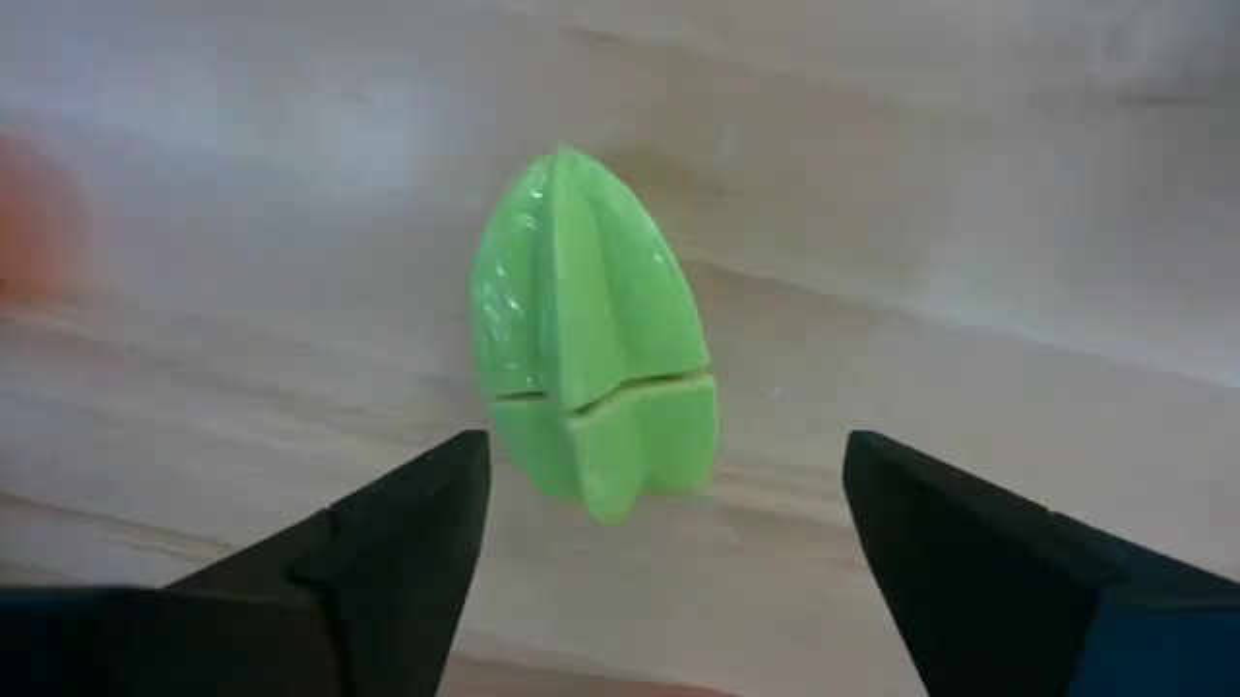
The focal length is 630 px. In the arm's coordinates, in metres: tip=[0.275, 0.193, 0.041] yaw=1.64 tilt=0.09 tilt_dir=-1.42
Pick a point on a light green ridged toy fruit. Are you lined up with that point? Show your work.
Light green ridged toy fruit: at (589, 349)
Where the gripper would land: (683, 418)
Gap right in the image ≈ -0.018 m
Gap up in the image ≈ 0.016 m
Image right, in the arm's axes = (cos(yaw), sin(yaw)) = (cos(1.64), sin(1.64)) = (-0.069, 0.998)
Image up, in the arm's axes = (-sin(yaw), cos(yaw)) = (-0.998, -0.069)
Move = gap right × image right + gap up × image up = -0.018 × (-0.069, 0.998) + 0.016 × (-0.998, -0.069) = (-0.015, -0.019) m
Goal = tip + move = (0.275, 0.193) + (-0.015, -0.019) = (0.260, 0.174) m
Length of the move = √((-0.015)² + (-0.019)²) = 0.024 m
Lined up (within 0.02 m)? 0.024 ≥ 0.02, so no
